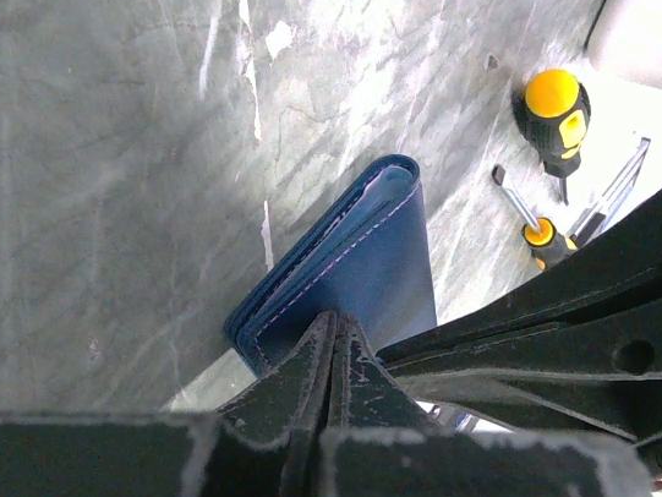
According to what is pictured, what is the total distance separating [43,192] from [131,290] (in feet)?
0.094

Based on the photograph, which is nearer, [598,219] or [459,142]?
[459,142]

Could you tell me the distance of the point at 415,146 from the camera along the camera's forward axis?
18.0 cm

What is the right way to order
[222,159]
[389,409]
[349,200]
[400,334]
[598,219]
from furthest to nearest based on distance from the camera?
[598,219] → [400,334] → [349,200] → [222,159] → [389,409]

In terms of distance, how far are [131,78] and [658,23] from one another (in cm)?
26.9

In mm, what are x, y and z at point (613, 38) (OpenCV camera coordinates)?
(148, -110, 269)

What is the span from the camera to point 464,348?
15.1 centimetres

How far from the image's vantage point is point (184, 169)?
0.355 feet

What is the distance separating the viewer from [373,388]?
90 mm

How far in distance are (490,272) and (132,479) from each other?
0.303m

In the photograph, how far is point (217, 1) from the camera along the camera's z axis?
0.325 feet

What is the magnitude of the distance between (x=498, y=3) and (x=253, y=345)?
0.144 meters

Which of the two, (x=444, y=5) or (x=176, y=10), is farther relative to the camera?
(x=444, y=5)

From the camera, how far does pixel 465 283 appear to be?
0.284 m

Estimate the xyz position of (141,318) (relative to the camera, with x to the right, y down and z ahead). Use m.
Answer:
(-0.040, 0.015, 0.115)

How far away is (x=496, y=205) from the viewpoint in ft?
0.899

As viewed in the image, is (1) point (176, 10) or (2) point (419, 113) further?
(2) point (419, 113)

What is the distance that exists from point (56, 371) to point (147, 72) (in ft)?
0.193

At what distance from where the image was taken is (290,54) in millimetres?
118

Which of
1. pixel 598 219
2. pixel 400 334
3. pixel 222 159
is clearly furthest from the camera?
pixel 598 219

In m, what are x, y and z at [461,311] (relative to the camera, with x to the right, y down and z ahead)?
(0.076, 0.036, 0.301)

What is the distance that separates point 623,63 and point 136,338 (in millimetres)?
274

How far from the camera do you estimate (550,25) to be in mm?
231
